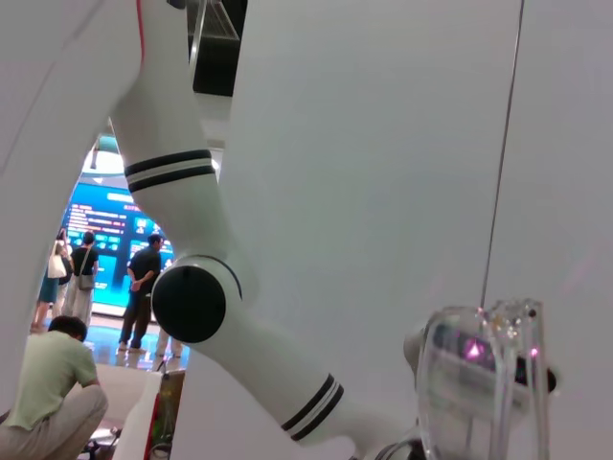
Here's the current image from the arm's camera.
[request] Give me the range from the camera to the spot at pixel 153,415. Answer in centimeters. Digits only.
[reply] 213.2
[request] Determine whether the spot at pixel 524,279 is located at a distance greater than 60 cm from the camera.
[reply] Yes.
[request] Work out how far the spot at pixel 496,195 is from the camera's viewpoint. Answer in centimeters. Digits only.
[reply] 77.1
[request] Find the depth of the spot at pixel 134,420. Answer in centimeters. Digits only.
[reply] 216.2
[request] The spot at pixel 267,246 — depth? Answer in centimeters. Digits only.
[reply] 81.3
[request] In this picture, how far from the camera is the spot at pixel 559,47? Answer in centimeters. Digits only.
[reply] 78.1
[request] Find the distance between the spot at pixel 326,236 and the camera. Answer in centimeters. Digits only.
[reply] 80.2
